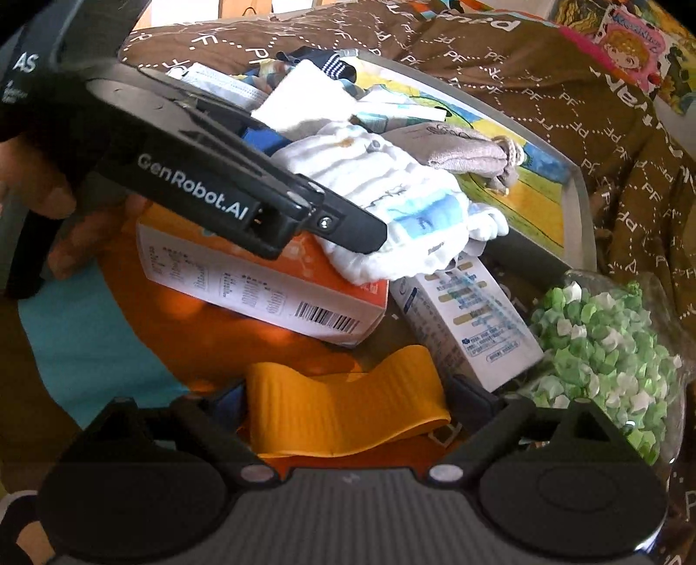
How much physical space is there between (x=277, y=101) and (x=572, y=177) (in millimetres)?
362

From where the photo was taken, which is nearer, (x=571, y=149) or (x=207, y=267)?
(x=207, y=267)

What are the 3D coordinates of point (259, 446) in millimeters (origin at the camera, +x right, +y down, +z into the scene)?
(-32, 50, 101)

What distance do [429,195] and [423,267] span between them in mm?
37

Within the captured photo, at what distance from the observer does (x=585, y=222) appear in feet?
0.82

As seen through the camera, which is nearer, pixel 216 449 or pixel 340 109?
pixel 216 449

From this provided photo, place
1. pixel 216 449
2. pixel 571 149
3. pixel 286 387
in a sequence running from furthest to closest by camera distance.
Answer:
pixel 571 149, pixel 286 387, pixel 216 449

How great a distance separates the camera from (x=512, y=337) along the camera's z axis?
0.553 feet

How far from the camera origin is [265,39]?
28.5 centimetres

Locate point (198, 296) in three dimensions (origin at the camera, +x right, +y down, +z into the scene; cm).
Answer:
(-8.2, -0.3, 15.8)

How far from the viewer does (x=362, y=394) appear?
0.12m

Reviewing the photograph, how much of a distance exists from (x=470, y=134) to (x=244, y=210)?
217 millimetres

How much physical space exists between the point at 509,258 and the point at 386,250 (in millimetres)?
117

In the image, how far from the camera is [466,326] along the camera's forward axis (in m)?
0.17

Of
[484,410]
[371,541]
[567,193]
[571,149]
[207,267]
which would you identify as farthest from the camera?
[571,149]

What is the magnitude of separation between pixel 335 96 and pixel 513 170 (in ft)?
0.54

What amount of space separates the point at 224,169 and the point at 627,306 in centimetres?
23.9

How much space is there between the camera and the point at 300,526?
43 mm

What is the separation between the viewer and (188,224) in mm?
131

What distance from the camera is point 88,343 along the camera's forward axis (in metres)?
0.12

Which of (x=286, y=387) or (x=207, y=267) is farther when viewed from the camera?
(x=207, y=267)

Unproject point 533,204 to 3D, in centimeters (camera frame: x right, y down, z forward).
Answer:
(19.1, -10.4, 29.0)

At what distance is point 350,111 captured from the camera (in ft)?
0.65
